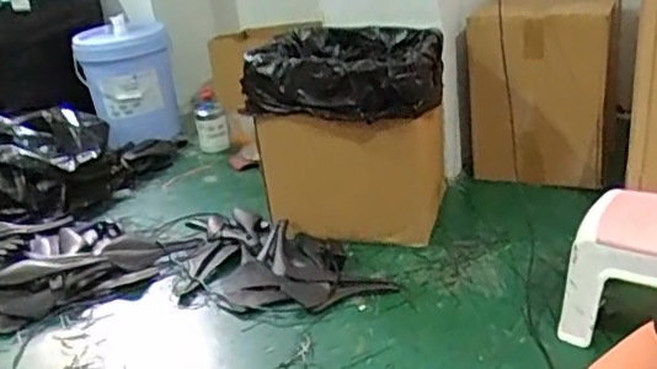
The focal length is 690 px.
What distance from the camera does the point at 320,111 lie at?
1454 millimetres

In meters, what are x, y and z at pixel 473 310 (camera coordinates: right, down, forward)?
(0.276, 0.241, 1.313)

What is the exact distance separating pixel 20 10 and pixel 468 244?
1774 millimetres

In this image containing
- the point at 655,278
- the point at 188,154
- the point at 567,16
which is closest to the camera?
the point at 655,278

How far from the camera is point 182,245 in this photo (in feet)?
5.471

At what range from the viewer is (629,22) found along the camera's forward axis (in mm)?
1843

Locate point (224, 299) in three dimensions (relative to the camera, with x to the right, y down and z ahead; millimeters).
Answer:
(-216, 239, 1428)

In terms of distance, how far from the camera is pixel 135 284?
1.516 metres

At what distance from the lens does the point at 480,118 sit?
5.748ft

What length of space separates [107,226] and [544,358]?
105.8 centimetres

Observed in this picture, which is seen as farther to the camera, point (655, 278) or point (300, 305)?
point (300, 305)

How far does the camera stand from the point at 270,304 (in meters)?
1.396

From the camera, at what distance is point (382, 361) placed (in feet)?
3.970

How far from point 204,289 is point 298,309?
0.764 feet

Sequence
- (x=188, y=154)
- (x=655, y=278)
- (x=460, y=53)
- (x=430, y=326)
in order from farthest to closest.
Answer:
(x=188, y=154)
(x=460, y=53)
(x=430, y=326)
(x=655, y=278)

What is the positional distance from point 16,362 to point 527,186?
1.227 m

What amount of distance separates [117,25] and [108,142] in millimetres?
535

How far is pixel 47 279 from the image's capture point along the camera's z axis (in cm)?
146.6

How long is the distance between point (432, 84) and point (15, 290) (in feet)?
3.226

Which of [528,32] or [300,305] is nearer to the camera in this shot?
[300,305]

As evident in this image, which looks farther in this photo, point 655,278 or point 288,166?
point 288,166

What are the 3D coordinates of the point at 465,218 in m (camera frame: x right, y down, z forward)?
(0.321, 0.079, 1.608)

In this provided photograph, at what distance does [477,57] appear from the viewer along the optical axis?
1.777 meters
